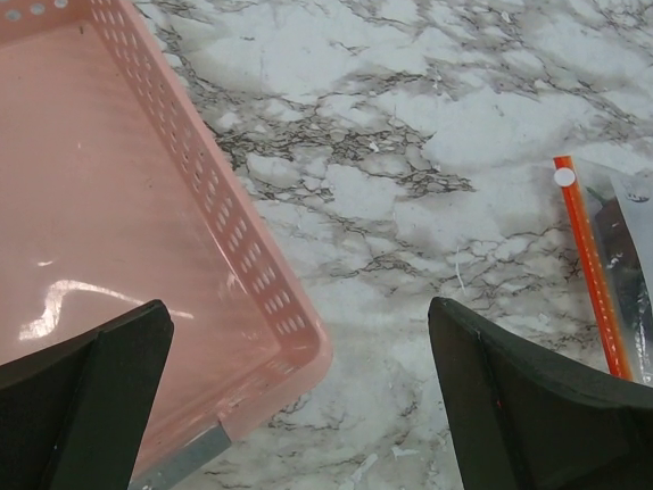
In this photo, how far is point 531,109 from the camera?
405 mm

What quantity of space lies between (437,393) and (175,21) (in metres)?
0.334

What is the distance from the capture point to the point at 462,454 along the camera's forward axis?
0.386 ft

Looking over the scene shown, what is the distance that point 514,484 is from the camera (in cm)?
8.7

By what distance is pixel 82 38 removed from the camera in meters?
0.305

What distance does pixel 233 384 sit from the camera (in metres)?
0.278

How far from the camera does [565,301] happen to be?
1.197ft

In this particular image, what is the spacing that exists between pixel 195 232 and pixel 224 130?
0.261ft

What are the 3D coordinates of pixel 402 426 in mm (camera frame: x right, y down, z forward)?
(52, 125, 304)

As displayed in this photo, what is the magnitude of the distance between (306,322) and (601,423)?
17.2cm

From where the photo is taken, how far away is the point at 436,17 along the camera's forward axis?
0.400 m

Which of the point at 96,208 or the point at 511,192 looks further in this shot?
the point at 511,192

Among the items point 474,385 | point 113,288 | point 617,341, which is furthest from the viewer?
point 617,341

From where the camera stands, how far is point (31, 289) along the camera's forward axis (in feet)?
0.857

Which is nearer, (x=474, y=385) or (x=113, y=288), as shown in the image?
(x=474, y=385)

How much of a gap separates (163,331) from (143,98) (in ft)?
0.670

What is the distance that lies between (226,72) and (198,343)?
0.651 feet

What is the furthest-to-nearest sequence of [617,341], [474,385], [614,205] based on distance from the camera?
[614,205], [617,341], [474,385]

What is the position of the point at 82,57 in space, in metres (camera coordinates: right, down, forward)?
(-0.167, -0.129, 0.303)

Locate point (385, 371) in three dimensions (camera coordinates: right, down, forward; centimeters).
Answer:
(4.1, 8.8, 31.0)

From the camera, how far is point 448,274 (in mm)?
341

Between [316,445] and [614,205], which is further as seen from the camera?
[614,205]

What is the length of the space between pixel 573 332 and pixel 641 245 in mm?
83
